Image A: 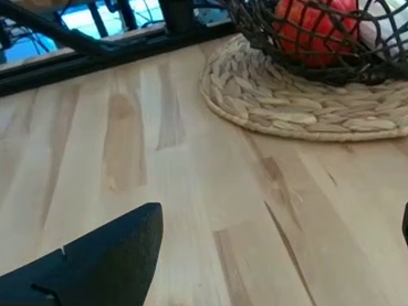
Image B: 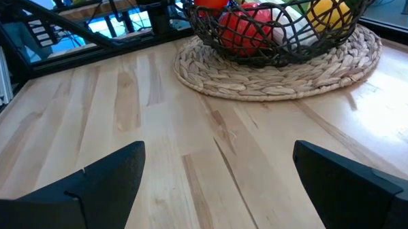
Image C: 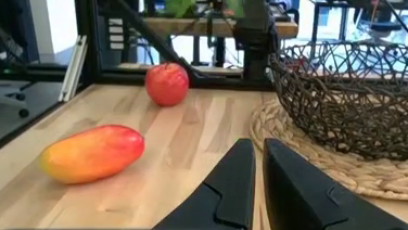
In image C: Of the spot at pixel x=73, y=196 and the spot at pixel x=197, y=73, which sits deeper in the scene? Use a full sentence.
Comparing the spot at pixel x=73, y=196 with the spot at pixel x=197, y=73, the object at greater depth is the spot at pixel x=197, y=73.
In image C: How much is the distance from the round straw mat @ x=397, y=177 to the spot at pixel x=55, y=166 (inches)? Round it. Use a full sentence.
The distance of the round straw mat @ x=397, y=177 from the spot at pixel x=55, y=166 is about 16 inches.
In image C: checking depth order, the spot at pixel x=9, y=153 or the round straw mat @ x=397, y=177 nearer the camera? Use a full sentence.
Looking at the spot at pixel x=9, y=153 and the round straw mat @ x=397, y=177, the camera sits closer to the round straw mat @ x=397, y=177.
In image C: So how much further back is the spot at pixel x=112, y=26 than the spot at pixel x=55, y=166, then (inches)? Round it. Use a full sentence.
Subtracting the depth of the spot at pixel x=55, y=166 from that of the spot at pixel x=112, y=26 gives 17 inches.
